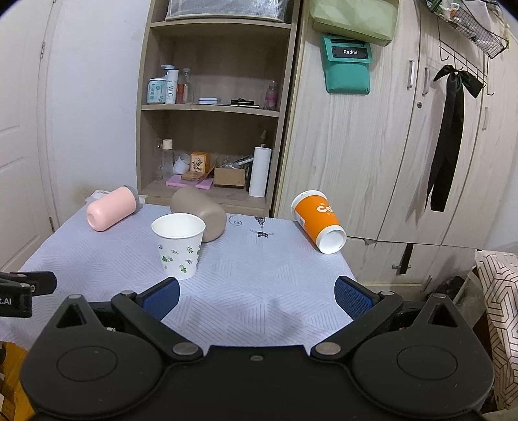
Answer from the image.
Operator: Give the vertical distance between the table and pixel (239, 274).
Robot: 0.0 cm
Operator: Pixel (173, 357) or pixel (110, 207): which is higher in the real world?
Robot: pixel (173, 357)
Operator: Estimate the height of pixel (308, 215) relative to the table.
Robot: 4.6 cm
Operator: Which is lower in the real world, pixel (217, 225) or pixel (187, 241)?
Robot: pixel (217, 225)
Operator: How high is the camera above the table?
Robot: 24.0 cm
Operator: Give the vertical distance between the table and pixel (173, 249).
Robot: 5.5 cm
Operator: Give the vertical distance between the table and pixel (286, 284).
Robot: 0.0 cm
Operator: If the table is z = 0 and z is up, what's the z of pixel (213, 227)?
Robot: 3.1 cm
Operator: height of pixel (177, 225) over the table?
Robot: 6.5 cm
